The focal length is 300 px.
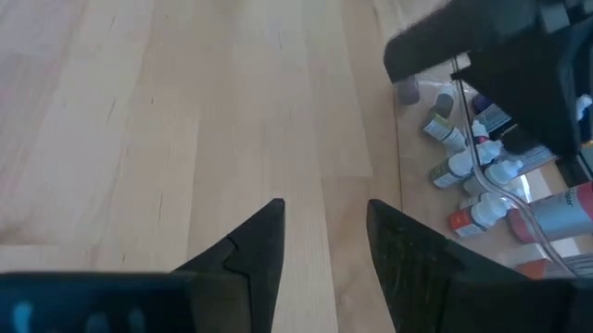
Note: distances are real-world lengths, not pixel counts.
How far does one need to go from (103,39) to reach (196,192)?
14.3cm

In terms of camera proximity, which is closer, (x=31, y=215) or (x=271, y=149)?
(x=31, y=215)

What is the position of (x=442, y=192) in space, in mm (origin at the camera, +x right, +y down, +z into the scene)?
(126, 21, 259)

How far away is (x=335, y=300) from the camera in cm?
18.4

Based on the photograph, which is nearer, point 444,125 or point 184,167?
point 184,167

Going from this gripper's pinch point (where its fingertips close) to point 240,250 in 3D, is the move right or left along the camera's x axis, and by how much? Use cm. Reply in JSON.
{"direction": "left", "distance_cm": 2.3}

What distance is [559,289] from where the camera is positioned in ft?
0.120

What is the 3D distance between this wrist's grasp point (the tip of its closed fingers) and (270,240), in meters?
0.039

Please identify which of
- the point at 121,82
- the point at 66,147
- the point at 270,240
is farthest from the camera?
the point at 121,82

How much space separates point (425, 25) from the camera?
0.472ft

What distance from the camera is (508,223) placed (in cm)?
26.7

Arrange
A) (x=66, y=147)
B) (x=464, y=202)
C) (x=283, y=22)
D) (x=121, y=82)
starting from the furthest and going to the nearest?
1. (x=283, y=22)
2. (x=464, y=202)
3. (x=121, y=82)
4. (x=66, y=147)

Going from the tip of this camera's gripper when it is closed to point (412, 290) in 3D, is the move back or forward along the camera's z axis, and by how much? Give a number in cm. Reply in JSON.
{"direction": "back", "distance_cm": 3.8}

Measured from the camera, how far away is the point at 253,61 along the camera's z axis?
0.262 meters

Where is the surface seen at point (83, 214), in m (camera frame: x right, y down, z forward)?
(-0.119, 0.026, 0.168)

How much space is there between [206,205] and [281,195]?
0.165ft

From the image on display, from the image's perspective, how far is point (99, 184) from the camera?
0.583 ft

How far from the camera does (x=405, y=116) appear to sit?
0.291 m

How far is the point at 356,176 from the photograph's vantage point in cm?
23.9

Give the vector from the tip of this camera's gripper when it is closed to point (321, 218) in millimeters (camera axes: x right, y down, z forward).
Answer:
(7, 17, 100)

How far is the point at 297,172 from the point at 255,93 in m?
0.076

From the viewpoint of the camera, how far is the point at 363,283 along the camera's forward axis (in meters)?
0.195

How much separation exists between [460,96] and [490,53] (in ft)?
0.581

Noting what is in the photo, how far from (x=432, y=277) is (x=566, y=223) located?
0.766 ft

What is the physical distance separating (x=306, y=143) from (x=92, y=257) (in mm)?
156

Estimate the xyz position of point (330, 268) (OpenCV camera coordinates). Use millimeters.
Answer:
(22, 64, 192)

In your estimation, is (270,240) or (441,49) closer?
(270,240)
